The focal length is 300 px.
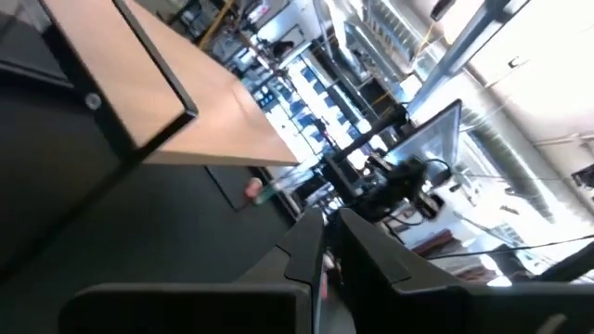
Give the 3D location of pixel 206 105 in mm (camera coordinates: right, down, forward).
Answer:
(-78, -54, 252)

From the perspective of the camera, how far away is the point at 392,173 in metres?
0.614

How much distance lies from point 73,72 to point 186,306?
0.155 metres

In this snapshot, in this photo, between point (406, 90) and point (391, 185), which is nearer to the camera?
point (391, 185)

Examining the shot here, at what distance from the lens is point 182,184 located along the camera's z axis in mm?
427

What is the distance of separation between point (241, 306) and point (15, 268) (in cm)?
24.3

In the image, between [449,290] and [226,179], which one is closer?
[449,290]

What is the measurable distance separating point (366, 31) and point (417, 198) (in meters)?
3.510

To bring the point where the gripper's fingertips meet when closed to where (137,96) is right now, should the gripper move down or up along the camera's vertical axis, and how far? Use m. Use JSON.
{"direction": "up", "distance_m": 0.059}

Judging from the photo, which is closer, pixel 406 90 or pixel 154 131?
pixel 154 131

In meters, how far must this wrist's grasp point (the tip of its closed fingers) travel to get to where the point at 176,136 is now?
0.107

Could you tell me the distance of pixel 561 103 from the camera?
7.813 feet

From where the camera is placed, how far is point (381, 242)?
0.238 ft

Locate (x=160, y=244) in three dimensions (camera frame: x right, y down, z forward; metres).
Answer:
(-0.147, 0.078, 0.315)

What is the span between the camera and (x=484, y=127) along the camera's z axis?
299.9cm

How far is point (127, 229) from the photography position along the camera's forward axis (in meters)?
0.291

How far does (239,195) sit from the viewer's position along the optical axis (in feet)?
1.880

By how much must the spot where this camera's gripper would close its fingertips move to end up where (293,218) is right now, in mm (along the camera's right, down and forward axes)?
(-24, 102, 643)

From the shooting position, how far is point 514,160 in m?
2.941

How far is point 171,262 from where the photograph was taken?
31.2 centimetres

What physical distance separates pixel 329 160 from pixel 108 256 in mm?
1135

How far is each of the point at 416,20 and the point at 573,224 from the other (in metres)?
2.505

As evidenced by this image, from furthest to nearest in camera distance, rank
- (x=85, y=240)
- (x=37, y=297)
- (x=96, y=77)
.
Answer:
(x=85, y=240) → (x=37, y=297) → (x=96, y=77)

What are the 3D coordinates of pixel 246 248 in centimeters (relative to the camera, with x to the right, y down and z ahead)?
(-8.1, 12.0, 46.2)

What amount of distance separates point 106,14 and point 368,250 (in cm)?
21.5

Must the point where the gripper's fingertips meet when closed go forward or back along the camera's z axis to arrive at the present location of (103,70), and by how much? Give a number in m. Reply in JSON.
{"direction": "forward", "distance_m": 0.038}

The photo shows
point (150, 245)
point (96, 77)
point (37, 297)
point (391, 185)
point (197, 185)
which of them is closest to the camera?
point (96, 77)
